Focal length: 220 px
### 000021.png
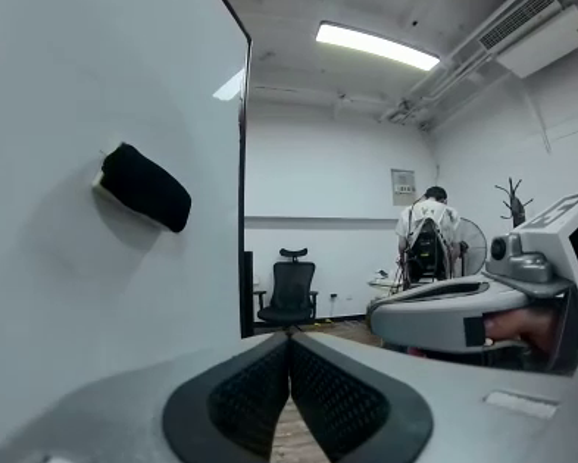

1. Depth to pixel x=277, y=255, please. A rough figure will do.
Roughly 2.8 meters.
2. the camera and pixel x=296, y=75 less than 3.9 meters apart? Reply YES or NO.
YES.
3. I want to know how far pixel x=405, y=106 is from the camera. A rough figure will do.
Roughly 2.6 meters.
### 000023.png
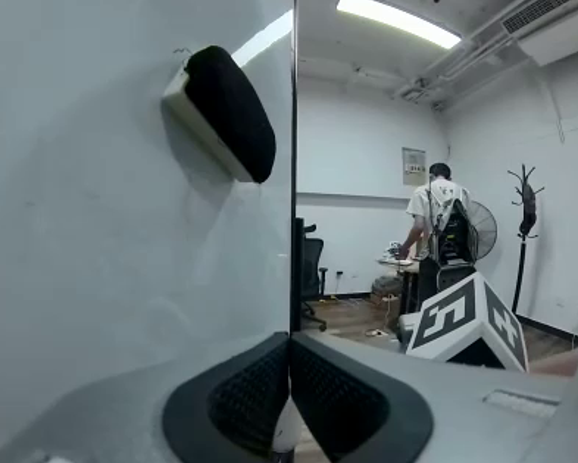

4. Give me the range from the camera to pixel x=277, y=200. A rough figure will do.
Roughly 0.3 meters.
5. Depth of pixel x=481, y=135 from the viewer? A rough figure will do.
Roughly 2.4 meters.
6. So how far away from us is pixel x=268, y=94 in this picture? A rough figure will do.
Roughly 0.3 meters.
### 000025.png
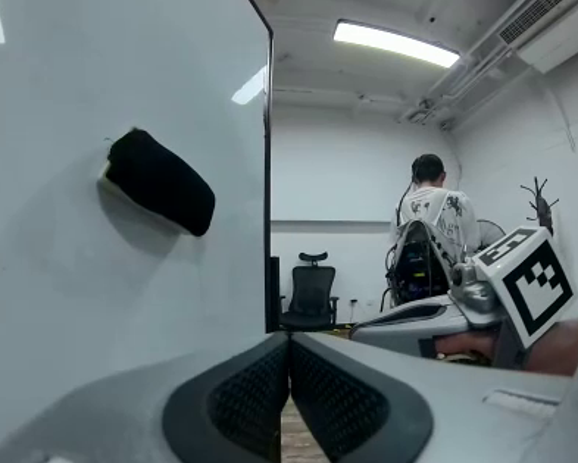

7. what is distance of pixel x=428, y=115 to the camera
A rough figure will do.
Roughly 2.7 meters.
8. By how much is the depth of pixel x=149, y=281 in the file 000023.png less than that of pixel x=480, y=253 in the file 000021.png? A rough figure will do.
1.9 meters.
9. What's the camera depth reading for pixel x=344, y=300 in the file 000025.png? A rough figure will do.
Roughly 2.8 meters.
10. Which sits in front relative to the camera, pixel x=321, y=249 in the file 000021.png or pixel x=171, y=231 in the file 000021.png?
Pixel x=171, y=231 in the file 000021.png.
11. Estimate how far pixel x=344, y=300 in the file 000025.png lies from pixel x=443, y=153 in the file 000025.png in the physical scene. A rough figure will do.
Roughly 2.7 meters.
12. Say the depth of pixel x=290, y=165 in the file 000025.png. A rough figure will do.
Roughly 2.8 meters.
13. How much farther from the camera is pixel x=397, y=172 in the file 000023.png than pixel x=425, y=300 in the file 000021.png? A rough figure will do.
2.8 meters.
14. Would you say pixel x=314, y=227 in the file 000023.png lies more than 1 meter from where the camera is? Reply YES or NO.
YES.
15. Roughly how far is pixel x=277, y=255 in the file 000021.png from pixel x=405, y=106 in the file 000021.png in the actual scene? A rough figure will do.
Roughly 2.7 meters.
